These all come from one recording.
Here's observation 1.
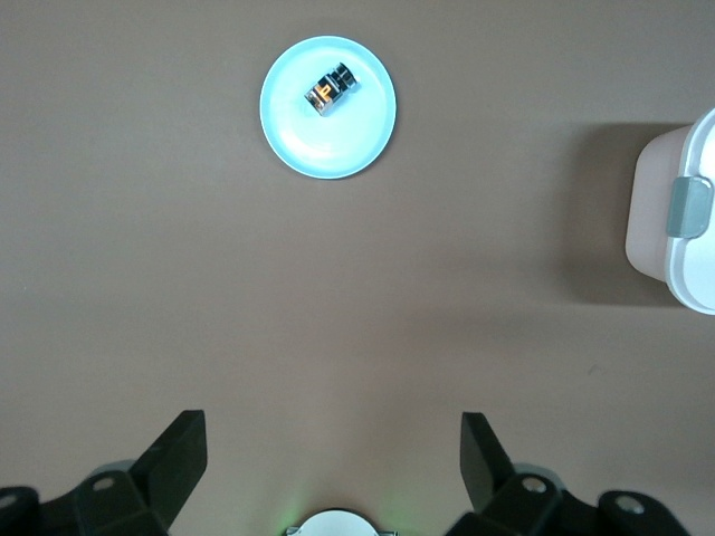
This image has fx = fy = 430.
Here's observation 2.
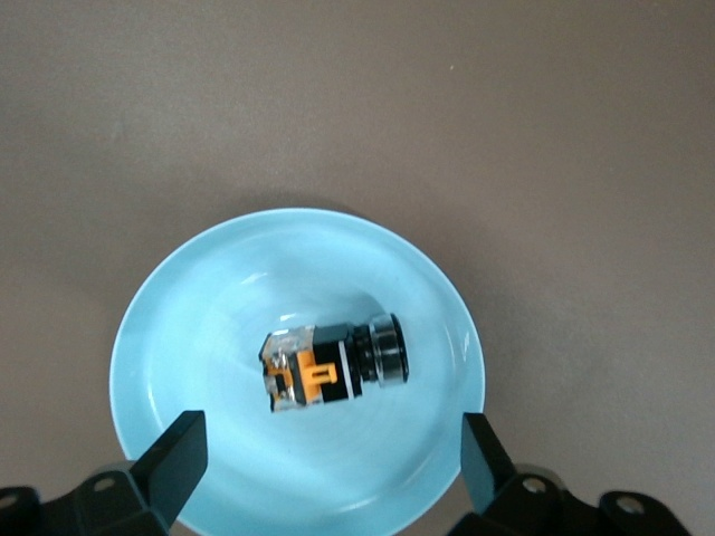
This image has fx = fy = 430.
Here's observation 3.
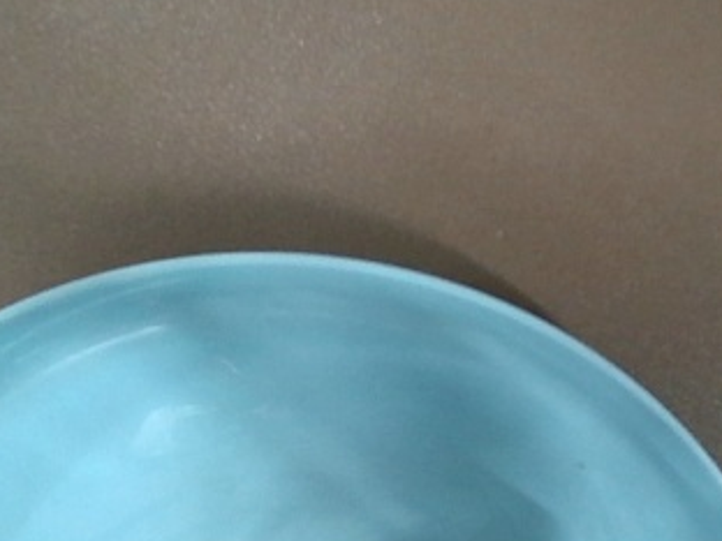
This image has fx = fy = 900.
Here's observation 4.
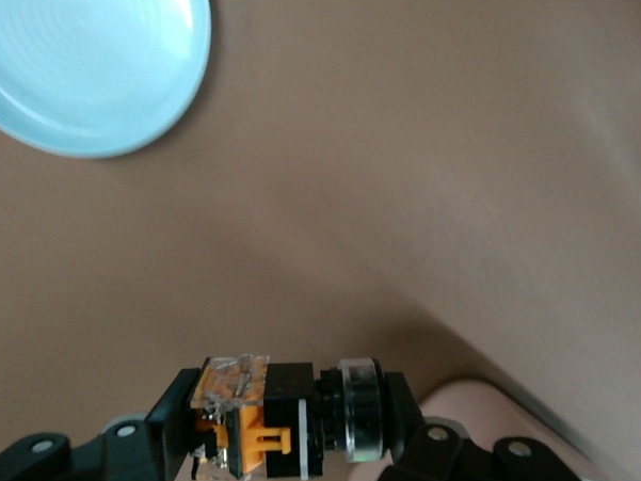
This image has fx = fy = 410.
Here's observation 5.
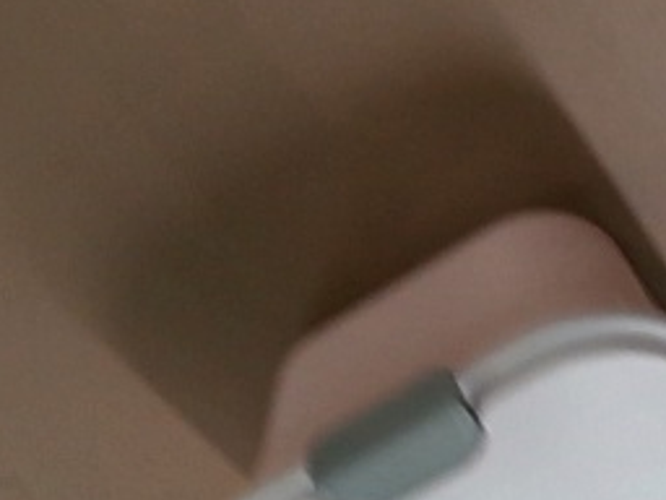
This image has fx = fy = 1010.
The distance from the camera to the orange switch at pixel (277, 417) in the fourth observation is 13 cm.
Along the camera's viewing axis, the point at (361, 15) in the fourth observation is 30 cm out.
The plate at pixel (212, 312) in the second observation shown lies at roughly 22 cm from the camera.
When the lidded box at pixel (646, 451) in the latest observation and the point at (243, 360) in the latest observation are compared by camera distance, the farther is the point at (243, 360) in the latest observation.
